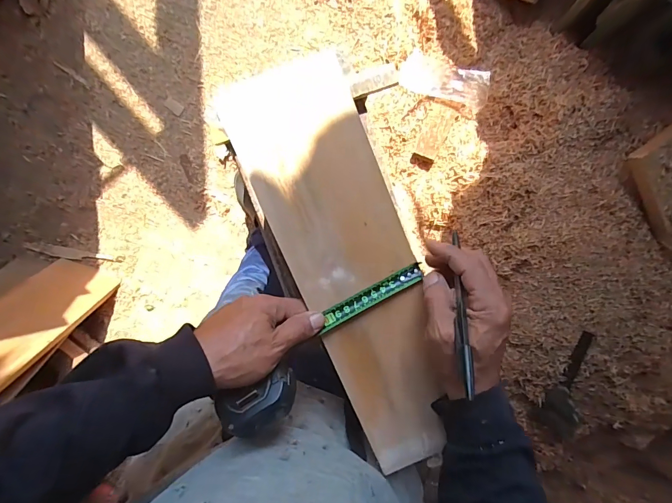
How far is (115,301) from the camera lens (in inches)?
46.27

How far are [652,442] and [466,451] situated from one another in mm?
1215

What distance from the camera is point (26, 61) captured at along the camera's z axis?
102.2 centimetres

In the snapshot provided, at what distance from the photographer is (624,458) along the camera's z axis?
1.158 metres

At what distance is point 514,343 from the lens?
1024mm

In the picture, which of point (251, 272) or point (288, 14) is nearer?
point (251, 272)

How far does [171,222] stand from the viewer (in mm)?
1181

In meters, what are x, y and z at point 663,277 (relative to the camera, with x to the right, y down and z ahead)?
(0.778, 0.062, 0.897)

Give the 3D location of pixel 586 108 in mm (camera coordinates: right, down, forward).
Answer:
(592, -339, 891)

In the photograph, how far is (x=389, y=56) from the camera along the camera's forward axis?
3.515 feet

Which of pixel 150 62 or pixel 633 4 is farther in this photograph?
pixel 150 62

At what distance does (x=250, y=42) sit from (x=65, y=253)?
0.849 m

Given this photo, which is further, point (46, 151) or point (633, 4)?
point (46, 151)

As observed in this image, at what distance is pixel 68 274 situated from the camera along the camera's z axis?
1.077 meters

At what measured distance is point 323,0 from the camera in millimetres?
1076

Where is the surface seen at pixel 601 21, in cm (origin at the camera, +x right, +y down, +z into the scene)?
(61.6, -53.7, 87.7)

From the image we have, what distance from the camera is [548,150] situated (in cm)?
90.8

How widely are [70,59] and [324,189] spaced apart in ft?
3.663

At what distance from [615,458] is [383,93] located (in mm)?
1307

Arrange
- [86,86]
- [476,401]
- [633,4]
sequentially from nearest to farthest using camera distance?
[476,401], [633,4], [86,86]

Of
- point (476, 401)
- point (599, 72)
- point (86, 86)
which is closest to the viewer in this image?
point (476, 401)

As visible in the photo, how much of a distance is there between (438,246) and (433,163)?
738 mm

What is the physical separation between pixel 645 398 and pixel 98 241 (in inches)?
63.45
